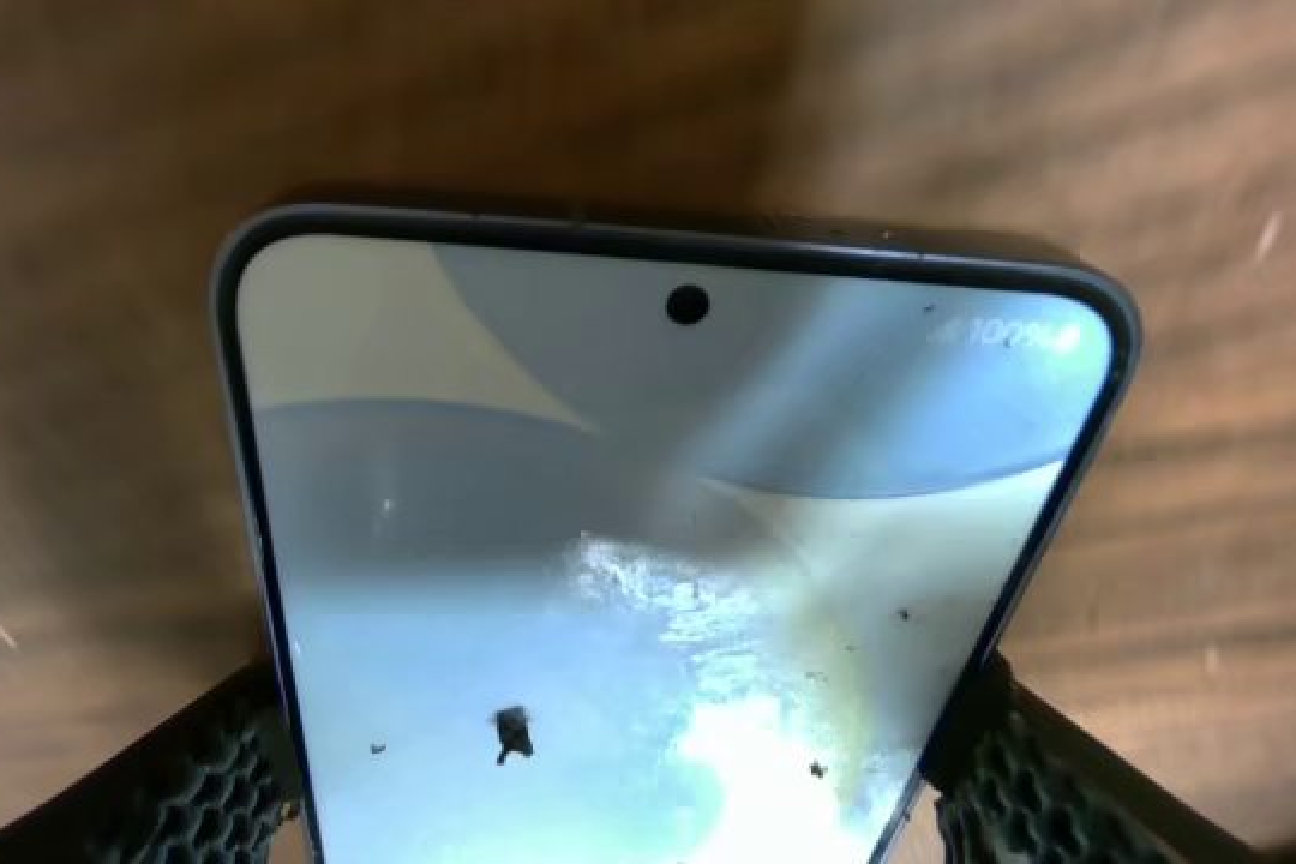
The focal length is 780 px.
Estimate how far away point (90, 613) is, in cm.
8.9
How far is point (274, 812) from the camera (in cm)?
8.7
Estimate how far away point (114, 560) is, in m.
0.09
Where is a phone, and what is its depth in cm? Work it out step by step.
Position in the image: (663, 454)
Edges: (253, 532), (1050, 532)
Apparent size = 1050 - 253 = 797 px
True size ≈ 7.3 cm
Distance = focal length · true size / apparent size = 780 · 7.3 / 797 = 7.1 cm
